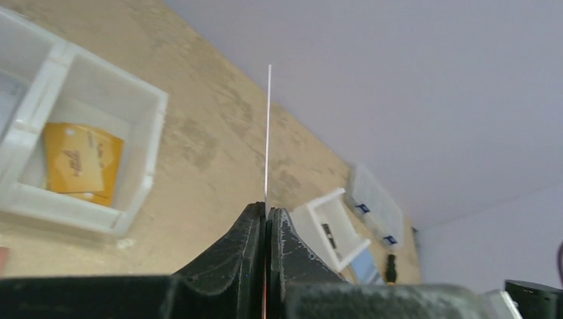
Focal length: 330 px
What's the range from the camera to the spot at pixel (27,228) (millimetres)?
about 330 mm

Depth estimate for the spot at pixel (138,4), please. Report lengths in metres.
about 0.585 m

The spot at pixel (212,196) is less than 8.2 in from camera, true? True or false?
false

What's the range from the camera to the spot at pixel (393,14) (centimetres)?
about 60.8 cm

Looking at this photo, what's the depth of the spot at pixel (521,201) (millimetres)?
about 896 mm

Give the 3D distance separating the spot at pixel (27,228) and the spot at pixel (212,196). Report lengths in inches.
about 9.3 in

